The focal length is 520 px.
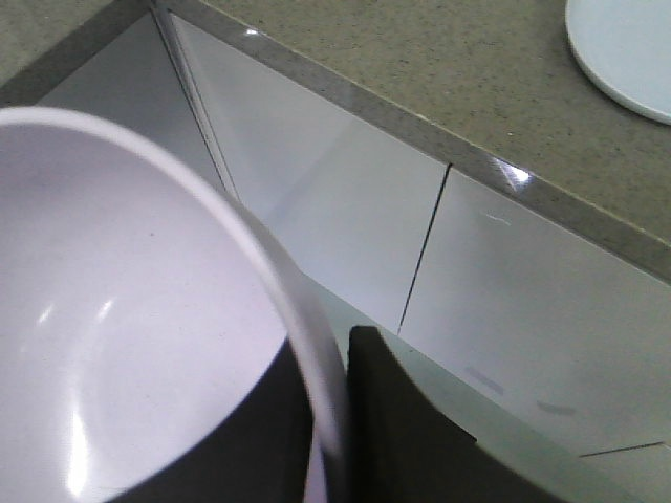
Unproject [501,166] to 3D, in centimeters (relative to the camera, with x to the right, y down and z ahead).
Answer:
(14.9, -6.2, 46.5)

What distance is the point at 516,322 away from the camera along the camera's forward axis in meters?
0.695

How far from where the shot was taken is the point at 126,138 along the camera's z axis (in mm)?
107

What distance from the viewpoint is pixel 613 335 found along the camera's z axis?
57.5cm

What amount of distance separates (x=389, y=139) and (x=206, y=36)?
254 mm

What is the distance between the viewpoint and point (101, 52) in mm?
623

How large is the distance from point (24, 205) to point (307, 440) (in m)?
0.113

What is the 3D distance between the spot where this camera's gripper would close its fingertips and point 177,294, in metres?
0.060

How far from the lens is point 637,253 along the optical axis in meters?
0.444

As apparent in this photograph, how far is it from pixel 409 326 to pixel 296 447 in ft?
2.954

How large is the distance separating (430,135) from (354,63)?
0.106m

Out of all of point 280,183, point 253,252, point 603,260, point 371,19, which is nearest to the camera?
point 253,252

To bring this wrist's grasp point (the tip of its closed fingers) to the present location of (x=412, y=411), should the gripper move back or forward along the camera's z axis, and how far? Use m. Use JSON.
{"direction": "back", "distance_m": 0.039}

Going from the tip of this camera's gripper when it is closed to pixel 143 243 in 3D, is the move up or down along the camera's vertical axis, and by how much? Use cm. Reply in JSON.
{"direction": "up", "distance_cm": 2.8}

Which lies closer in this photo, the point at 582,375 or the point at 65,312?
the point at 65,312

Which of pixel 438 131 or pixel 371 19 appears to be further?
pixel 371 19

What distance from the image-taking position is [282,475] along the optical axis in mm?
63

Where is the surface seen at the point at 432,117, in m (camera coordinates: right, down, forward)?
(0.090, -0.109, 0.482)

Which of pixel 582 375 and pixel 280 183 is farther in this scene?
pixel 280 183

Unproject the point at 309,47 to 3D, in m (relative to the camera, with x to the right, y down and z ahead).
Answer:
(-0.025, -0.192, 0.531)

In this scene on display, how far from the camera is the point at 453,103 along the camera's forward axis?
19.18 inches

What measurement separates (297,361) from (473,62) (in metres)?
0.476

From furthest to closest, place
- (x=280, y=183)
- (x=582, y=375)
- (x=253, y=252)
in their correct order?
(x=280, y=183), (x=582, y=375), (x=253, y=252)

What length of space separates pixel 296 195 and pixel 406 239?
0.209 m

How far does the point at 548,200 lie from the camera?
46.2cm

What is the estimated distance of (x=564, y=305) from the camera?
0.590 metres

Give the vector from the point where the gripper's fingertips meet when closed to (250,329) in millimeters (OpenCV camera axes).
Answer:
(-24, -4, 24)
